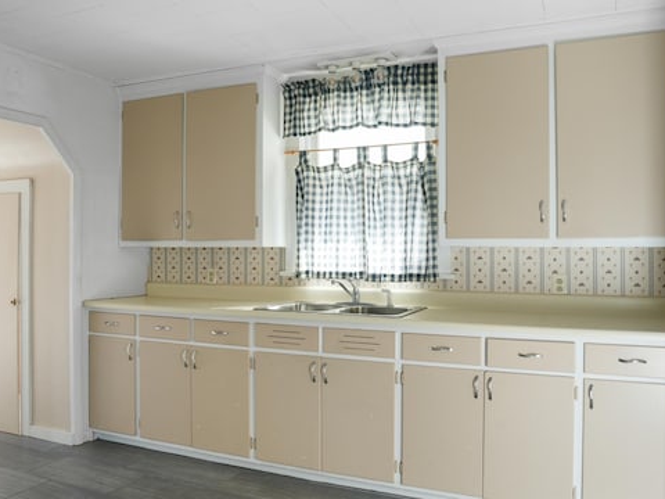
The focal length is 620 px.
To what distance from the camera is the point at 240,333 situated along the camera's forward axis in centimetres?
358

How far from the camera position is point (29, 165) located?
4.21 meters

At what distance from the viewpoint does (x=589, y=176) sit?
3183mm

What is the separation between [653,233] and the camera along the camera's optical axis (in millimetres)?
3079

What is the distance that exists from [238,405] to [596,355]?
6.32ft

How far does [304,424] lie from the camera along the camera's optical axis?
342 cm

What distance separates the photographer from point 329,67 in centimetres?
390

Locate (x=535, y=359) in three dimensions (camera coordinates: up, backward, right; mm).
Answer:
(-513, -2943, 944)

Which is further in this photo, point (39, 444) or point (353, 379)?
point (39, 444)

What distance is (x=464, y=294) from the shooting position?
3718 mm

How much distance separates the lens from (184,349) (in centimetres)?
374

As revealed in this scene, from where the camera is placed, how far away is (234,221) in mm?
4004

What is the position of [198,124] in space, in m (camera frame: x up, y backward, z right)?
(0.83, -4.11, -0.89)

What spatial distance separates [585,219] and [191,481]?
2.52m

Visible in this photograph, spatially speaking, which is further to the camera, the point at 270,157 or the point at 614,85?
the point at 270,157

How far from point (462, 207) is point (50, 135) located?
8.51 ft

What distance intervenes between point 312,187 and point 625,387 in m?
2.17

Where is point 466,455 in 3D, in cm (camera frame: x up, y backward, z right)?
(-101, -308, 65)

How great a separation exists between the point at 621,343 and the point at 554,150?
1030 mm

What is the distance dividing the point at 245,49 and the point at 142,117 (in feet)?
3.59

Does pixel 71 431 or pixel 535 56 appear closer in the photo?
pixel 535 56
